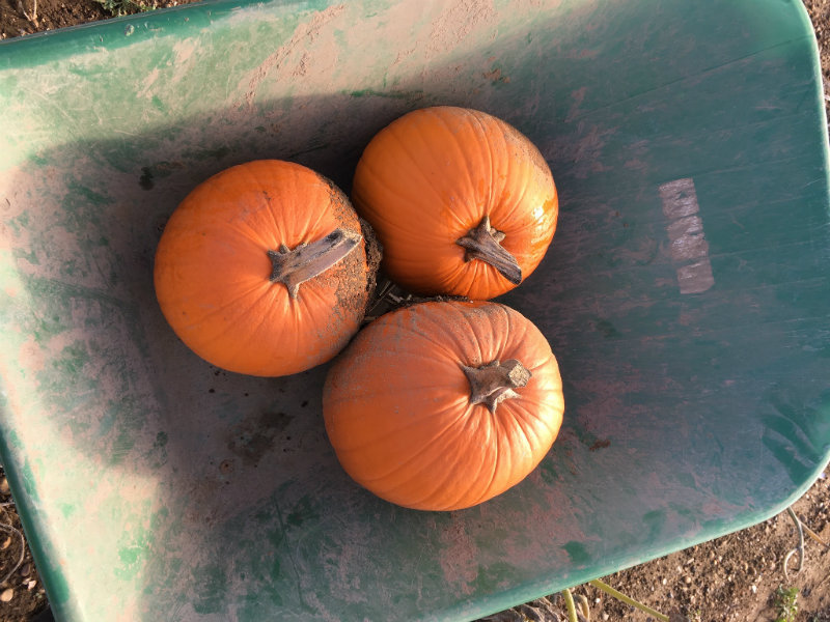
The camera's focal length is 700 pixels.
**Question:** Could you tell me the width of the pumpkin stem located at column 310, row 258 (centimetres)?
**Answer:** 3.1 centimetres

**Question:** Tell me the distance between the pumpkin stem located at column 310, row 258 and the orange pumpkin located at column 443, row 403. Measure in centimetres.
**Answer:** 18.3 centimetres

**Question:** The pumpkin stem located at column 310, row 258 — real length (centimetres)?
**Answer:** 8.9 centimetres

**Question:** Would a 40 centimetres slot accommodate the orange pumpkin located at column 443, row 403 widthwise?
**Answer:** Yep

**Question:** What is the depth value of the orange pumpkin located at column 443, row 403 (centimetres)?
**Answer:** 66.3 centimetres

